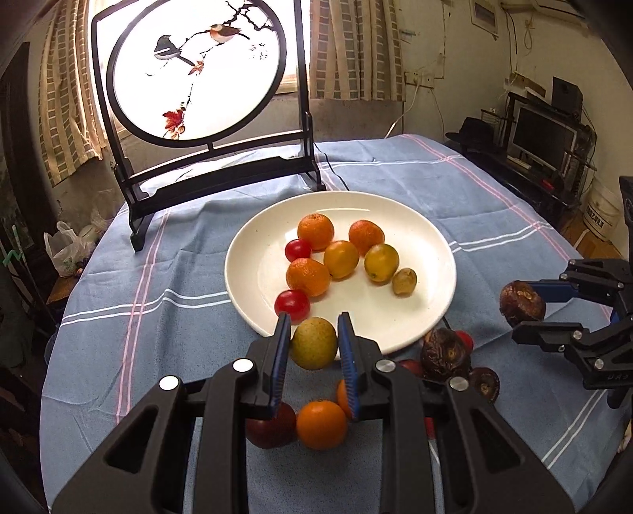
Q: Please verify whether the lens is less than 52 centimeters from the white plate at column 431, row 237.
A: Yes.
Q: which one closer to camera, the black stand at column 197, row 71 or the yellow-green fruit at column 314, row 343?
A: Looks like the yellow-green fruit.
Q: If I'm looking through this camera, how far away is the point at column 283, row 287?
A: Its depth is about 25.8 centimeters.
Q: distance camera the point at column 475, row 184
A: Approximately 43.1 centimeters.
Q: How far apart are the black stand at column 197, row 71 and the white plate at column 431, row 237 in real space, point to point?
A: That's roughly 41.9 centimeters.
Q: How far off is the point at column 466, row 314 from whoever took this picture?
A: Its depth is about 21.2 centimeters.
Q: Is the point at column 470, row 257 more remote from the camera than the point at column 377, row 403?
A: Yes.
